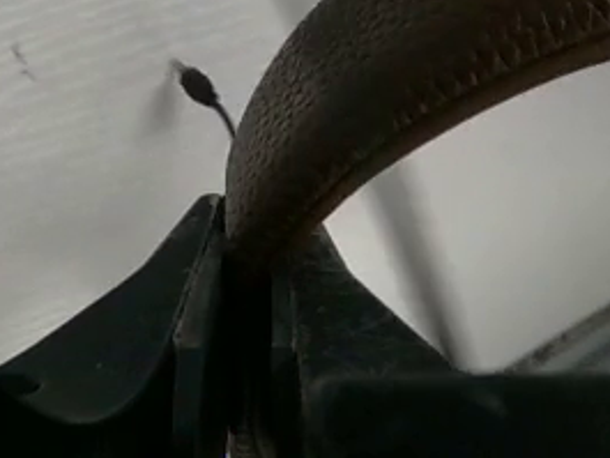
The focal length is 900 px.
> the depth at pixel <392, 268>? Write numbers in words.
Thirty-seven centimetres.
> Tell me how far into the scene pixel <339, 199> sits, measured from the camera. Write numbers in words.
Eleven centimetres.
> Depth to pixel <249, 203>, please. Write numbers in words.
Eleven centimetres.
> Given pixel <532, 327> and pixel <447, 90>, return the one closer to the camera.
Pixel <447, 90>.
> Determine the distance from pixel <484, 252> to pixel <447, 90>. Write numbers in words.
Thirty-one centimetres.
> What depth would a depth sensor at the camera report for pixel <484, 252>? Write numbers in words.
Forty centimetres.
> Work out how far pixel <84, 397> is from the camera's viewpoint. Write numbers in words.
Seven centimetres.
